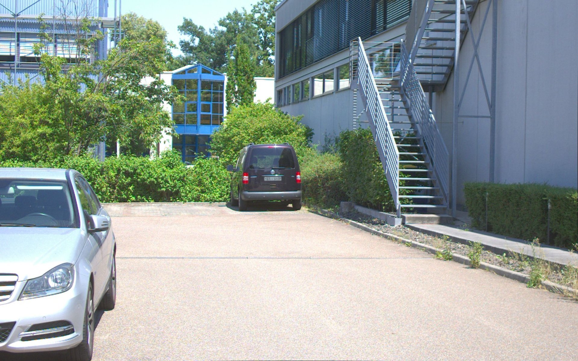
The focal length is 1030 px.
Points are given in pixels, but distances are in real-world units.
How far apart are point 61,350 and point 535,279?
7642 millimetres

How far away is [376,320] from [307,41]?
41755 millimetres

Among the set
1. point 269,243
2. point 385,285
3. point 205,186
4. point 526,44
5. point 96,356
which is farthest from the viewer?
point 205,186

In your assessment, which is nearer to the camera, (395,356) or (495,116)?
(395,356)

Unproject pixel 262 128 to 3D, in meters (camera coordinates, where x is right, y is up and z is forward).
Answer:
(-0.92, 1.86, 39.52)

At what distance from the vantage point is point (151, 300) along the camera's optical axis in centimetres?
1125

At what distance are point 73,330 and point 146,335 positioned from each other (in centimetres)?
190

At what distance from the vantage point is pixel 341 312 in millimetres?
10543

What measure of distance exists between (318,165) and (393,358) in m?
24.7

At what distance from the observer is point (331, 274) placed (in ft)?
46.1

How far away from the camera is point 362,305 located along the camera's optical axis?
11.1m

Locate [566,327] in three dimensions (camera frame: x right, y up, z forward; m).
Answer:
(2.67, -1.43, 9.86)

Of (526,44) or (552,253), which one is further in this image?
(526,44)

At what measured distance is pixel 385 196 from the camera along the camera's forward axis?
2329 cm

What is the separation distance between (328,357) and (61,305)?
7.32 ft

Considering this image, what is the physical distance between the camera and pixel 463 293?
12286 millimetres

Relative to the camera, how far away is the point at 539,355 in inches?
330

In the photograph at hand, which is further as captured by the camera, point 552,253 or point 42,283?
point 552,253

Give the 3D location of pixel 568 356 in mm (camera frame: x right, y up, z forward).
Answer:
(2290, -1454, 8400)

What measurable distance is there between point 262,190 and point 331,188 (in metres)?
1.91

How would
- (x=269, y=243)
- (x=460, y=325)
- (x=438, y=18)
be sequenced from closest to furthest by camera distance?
1. (x=460, y=325)
2. (x=269, y=243)
3. (x=438, y=18)

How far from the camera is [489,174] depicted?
23210 millimetres

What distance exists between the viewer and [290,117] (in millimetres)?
46048
